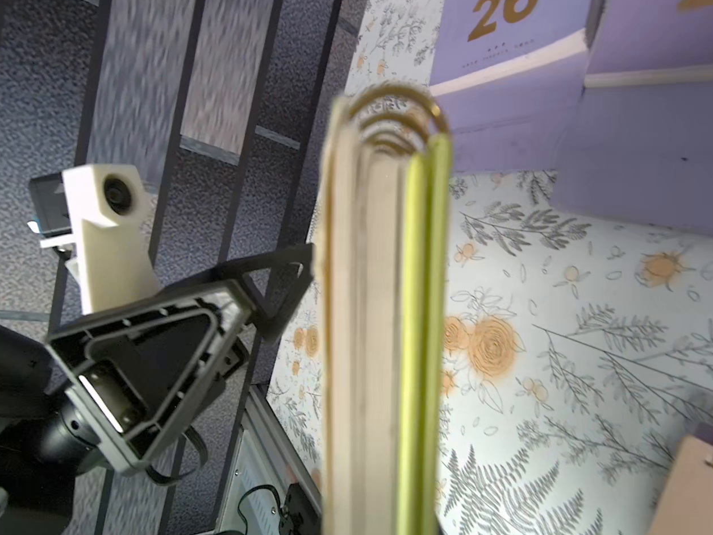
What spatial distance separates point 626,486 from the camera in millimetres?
204

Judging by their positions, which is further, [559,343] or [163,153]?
[163,153]

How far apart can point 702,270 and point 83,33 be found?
0.609 m

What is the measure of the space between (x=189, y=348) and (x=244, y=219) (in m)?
0.450

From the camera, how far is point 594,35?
0.252 m

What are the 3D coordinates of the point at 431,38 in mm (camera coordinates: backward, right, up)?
(-401, 80, 222)

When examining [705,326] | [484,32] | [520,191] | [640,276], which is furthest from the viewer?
[484,32]

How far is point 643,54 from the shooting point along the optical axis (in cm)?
21.8

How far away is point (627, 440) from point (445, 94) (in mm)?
298

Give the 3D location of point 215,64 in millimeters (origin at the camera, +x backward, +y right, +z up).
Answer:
(-523, -187, 252)

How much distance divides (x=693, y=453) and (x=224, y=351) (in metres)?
0.212

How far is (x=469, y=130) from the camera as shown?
0.331 meters

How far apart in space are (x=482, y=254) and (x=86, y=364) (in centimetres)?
26.3

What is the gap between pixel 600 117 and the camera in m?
0.239

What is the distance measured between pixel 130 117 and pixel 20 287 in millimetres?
236

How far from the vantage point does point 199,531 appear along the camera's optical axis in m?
0.696

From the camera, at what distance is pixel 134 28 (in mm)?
473

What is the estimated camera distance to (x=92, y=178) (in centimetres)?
20.2

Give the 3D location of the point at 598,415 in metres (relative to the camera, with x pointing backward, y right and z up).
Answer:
(-0.221, 0.145, -0.083)

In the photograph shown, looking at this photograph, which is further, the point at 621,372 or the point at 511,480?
the point at 511,480

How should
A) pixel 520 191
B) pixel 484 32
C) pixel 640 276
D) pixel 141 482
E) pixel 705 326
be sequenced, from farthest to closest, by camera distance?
pixel 141 482 → pixel 484 32 → pixel 520 191 → pixel 640 276 → pixel 705 326

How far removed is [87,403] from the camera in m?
0.159

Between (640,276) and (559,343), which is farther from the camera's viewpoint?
(559,343)
